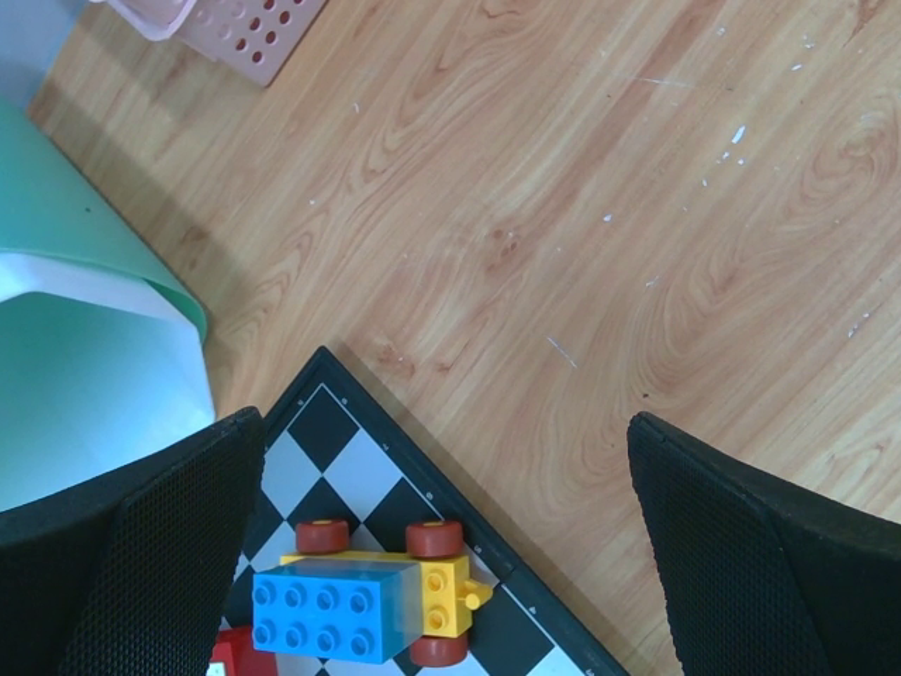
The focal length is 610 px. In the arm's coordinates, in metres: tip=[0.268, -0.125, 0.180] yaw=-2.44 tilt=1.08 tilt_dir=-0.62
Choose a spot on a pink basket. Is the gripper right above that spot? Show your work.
Pink basket: pixel (244, 31)
Where the gripper would land: (589, 431)
Gap right in the image ≈ -0.191 m
Gap up in the image ≈ 0.233 m
Image right, in the arm's axes = (cos(yaw), sin(yaw)) = (cos(-2.44), sin(-2.44)) = (-0.764, -0.645)
Image up, in the arm's axes = (-sin(yaw), cos(yaw)) = (0.645, -0.764)
Move = gap right × image right + gap up × image up = -0.191 × (-0.764, -0.645) + 0.233 × (0.645, -0.764) = (0.296, -0.055) m
New position = tip + move = (0.268, -0.125) + (0.296, -0.055) = (0.564, -0.180) m
Distance to move = √(0.296² + (-0.055)²) = 0.301 m
Lined up (within 0.02 m)? 0.301 ≥ 0.02, so no
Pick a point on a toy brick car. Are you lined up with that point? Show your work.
Toy brick car: pixel (351, 606)
Where the gripper would land: (589, 431)
Gap right in the image ≈ -0.076 m
Gap up in the image ≈ -0.072 m
Image right, in the arm's axes = (cos(yaw), sin(yaw)) = (cos(-2.44), sin(-2.44)) = (-0.764, -0.645)
Image up, in the arm's axes = (-sin(yaw), cos(yaw)) = (0.645, -0.764)
Move = gap right × image right + gap up × image up = -0.076 × (-0.764, -0.645) + (-0.072) × (0.645, -0.764) = (0.012, 0.104) m
New position = tip + move = (0.268, -0.125) + (0.012, 0.104) = (0.280, -0.021) m
Distance to move = √(0.012² + 0.104²) = 0.105 m
Lined up (within 0.02 m)? 0.105 ≥ 0.02, so no
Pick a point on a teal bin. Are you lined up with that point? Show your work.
Teal bin: pixel (24, 380)
Where the gripper would land: (589, 431)
Gap right in the image ≈ -0.401 m
Gap up in the image ≈ 0.029 m
Image right, in the arm's axes = (cos(yaw), sin(yaw)) = (cos(-2.44), sin(-2.44)) = (-0.764, -0.645)
Image up, in the arm's axes = (-sin(yaw), cos(yaw)) = (0.645, -0.764)
Move = gap right × image right + gap up × image up = -0.401 × (-0.764, -0.645) + 0.029 × (0.645, -0.764) = (0.325, 0.236) m
New position = tip + move = (0.268, -0.125) + (0.325, 0.236) = (0.593, 0.111) m
Distance to move = √(0.325² + 0.236²) = 0.402 m
Lined up (within 0.02 m)? 0.402 ≥ 0.02, so no
